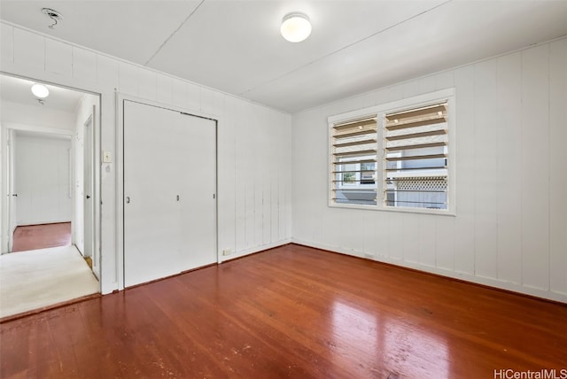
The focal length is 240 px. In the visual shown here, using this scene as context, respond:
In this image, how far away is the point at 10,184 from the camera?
13.7 ft

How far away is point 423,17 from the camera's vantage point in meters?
2.03

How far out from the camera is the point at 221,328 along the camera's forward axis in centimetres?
200

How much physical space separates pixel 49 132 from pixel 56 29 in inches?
130

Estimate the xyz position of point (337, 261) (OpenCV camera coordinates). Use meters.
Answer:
(0.82, 1.10, 3.71)

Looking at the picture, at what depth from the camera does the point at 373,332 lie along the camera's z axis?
76.2 inches

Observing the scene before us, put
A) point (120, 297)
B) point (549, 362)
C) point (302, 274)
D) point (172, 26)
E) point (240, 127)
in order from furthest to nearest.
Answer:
point (240, 127)
point (302, 274)
point (120, 297)
point (172, 26)
point (549, 362)

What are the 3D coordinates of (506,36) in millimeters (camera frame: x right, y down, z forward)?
(2110, -1447, 2309)

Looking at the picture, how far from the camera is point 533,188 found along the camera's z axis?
8.19ft

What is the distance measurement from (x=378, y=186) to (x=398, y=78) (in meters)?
1.48

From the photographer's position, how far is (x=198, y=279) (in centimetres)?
305

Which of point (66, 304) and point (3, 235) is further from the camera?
point (3, 235)

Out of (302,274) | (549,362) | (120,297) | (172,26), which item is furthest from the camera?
(302,274)

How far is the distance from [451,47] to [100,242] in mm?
4208

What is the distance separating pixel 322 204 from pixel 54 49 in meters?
3.88

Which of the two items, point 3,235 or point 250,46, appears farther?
point 3,235

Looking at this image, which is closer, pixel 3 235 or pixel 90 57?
pixel 90 57

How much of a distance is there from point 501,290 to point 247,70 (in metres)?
3.81

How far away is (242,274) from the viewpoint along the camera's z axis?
320cm

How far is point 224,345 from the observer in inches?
70.1

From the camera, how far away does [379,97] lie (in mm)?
3602

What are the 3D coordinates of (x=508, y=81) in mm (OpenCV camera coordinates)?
(2411, -1165, 2617)

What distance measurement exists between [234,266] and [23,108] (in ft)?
15.3
